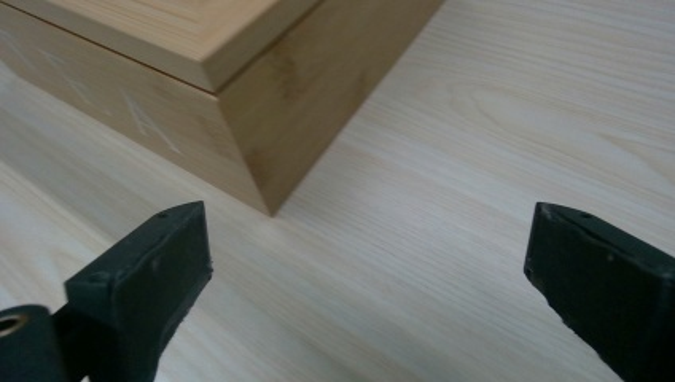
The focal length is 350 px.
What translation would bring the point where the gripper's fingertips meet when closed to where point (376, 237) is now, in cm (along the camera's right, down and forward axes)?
(0.9, 1.5, 4.2)

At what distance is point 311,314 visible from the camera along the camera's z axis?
0.454 ft

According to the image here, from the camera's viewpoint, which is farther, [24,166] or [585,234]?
[24,166]

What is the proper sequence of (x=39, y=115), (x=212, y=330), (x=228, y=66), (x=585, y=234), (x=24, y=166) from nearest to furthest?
(x=585, y=234), (x=228, y=66), (x=212, y=330), (x=24, y=166), (x=39, y=115)

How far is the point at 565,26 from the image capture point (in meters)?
0.228

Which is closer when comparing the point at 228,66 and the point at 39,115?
the point at 228,66

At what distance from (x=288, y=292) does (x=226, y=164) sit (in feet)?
0.192

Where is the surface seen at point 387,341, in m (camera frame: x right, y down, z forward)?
(0.019, 0.057, 0.131)

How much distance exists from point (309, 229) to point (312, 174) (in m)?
0.031

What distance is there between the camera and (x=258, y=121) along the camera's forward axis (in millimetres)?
126

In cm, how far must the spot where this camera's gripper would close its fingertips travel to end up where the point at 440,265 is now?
5.5

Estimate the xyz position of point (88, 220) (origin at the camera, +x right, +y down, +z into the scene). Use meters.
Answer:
(-0.124, 0.015, 0.171)

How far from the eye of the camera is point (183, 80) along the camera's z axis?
10.6cm

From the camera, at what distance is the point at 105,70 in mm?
138

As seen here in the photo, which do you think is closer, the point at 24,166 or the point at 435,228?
the point at 435,228

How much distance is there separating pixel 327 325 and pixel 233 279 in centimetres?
4.5

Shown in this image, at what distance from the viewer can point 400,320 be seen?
13.5 centimetres

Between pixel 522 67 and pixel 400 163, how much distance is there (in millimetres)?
106

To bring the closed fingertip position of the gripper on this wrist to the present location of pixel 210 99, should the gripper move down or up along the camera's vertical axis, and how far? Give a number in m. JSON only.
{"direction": "up", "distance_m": 0.034}

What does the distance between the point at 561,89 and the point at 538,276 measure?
0.524ft

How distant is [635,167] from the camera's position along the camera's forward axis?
0.543 ft

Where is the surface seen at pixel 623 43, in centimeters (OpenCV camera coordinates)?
(17.9, -9.2, 21.5)

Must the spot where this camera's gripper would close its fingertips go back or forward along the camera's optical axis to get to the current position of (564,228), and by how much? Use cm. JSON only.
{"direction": "back", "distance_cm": 3.8}

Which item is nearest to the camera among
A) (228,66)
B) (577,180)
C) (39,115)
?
(228,66)

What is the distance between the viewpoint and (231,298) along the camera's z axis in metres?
0.144

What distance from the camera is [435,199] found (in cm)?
16.3

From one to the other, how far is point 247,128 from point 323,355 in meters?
0.089
